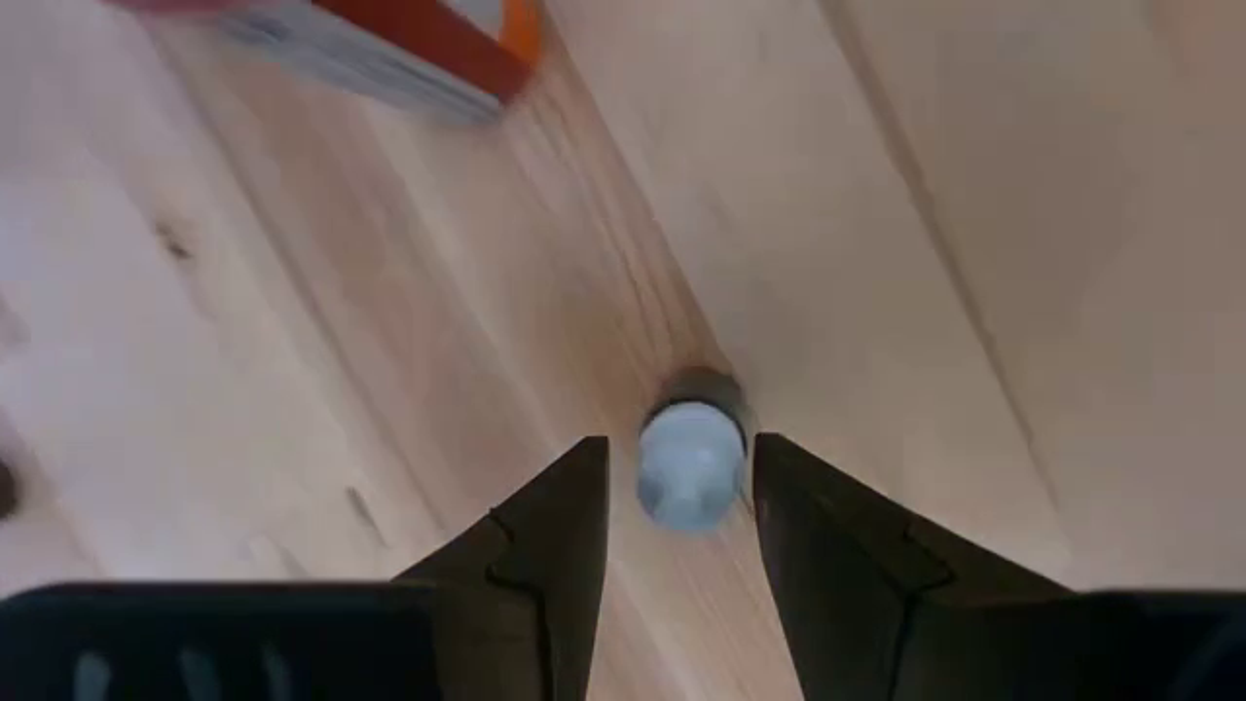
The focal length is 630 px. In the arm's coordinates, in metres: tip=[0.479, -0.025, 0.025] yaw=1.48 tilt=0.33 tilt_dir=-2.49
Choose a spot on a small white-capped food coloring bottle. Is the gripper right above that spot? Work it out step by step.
Small white-capped food coloring bottle: pixel (694, 462)
Going straight down, the gripper lands at: (686, 466)
Error right in the image ≈ 0.003 m
Error up in the image ≈ 0.003 m
Image right, in the arm's axes = (cos(yaw), sin(yaw)) = (cos(1.48), sin(1.48)) = (0.091, 0.996)
Image up, in the arm's axes = (-sin(yaw), cos(yaw)) = (-0.996, 0.091)
Move = error right × image right + error up × image up = 0.003 × (0.091, 0.996) + 0.003 × (-0.996, 0.091) = (-0.003, 0.003) m
New position = tip + move = (0.479, -0.025) + (-0.003, 0.003) = (0.476, -0.022) m
Length of the move = √((-0.003)² + 0.003²) = 0.004 m
Lined up (within 0.02 m)? 0.004 < 0.02, so yes
